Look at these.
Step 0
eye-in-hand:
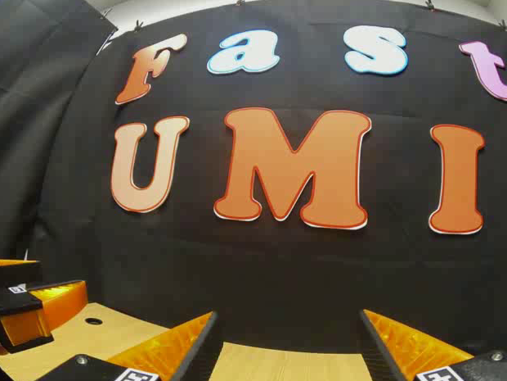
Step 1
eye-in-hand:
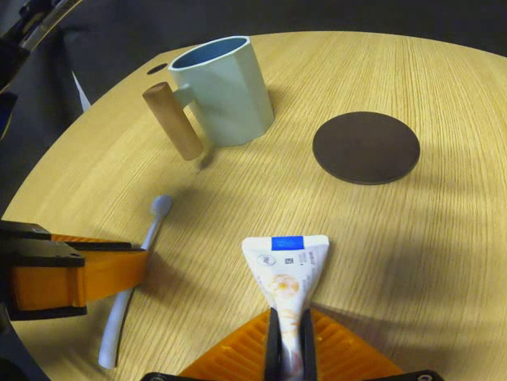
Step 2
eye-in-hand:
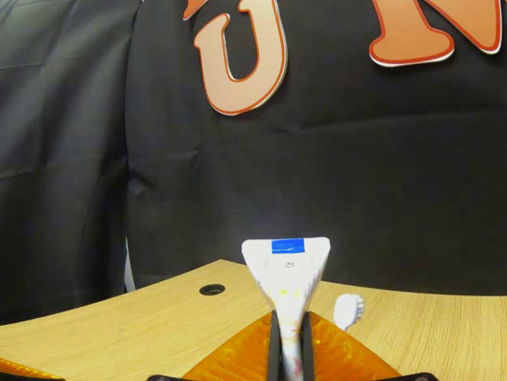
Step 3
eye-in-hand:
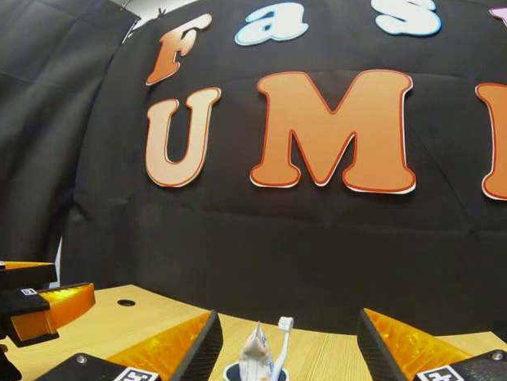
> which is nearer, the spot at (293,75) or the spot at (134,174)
The spot at (293,75)
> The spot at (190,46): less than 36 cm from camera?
No
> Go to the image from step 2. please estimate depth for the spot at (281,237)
49.6 cm
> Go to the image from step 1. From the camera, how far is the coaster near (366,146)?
20.2 cm
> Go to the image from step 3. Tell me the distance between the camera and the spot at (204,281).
65.0 cm
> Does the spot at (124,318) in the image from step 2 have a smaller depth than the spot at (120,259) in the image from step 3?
Yes
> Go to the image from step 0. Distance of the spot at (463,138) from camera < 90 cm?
Yes
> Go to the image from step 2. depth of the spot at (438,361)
17.1 cm
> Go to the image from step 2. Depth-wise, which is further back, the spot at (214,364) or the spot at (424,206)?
The spot at (424,206)
